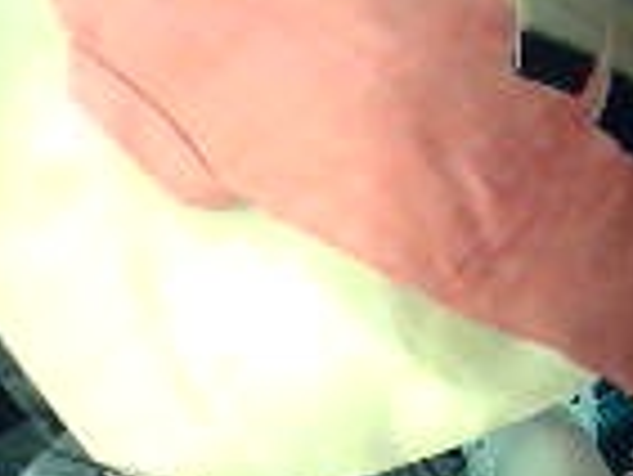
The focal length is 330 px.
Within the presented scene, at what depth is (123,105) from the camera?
0.607 feet

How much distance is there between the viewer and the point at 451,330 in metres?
0.225

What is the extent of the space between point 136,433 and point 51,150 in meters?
0.281

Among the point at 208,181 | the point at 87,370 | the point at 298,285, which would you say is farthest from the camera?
the point at 87,370

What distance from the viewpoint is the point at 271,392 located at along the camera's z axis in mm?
239

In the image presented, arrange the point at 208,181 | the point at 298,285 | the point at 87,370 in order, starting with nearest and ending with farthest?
the point at 208,181 < the point at 298,285 < the point at 87,370

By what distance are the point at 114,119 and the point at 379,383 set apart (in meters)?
0.246

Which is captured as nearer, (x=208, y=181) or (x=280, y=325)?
(x=208, y=181)

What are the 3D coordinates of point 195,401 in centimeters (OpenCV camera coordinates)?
(-9.7, 13.4, 24.5)

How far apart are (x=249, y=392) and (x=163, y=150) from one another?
18.4 centimetres

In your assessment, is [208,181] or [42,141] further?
[42,141]

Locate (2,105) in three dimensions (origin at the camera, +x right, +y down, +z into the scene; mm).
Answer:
(-260, -156, 231)

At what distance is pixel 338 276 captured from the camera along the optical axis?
227 millimetres

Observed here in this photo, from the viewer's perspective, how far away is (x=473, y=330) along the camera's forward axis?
22.3 cm

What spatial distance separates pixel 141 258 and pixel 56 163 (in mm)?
113

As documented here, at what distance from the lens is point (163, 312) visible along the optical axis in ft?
0.787

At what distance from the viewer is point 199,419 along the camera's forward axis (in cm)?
24.7

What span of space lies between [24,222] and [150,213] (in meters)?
0.141

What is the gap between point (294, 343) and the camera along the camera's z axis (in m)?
0.234

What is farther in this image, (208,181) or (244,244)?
(244,244)

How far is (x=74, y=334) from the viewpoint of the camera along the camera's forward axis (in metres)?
0.250

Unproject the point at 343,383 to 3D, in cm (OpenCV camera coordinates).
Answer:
(2.4, 10.1, 23.3)

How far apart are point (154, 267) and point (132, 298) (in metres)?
0.036
